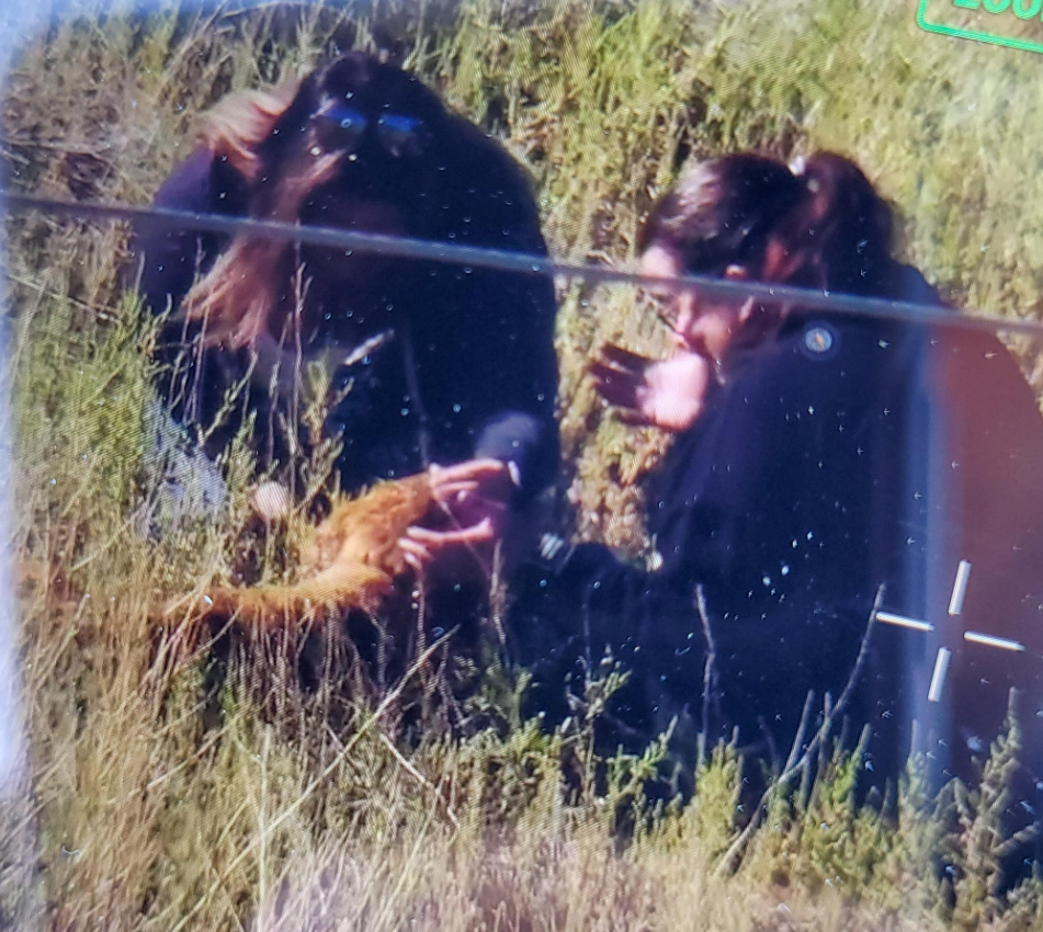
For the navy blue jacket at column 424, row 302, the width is 0.54 meters.
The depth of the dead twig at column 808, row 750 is 1.80 meters.
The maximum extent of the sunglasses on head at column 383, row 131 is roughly 0.14 meters.
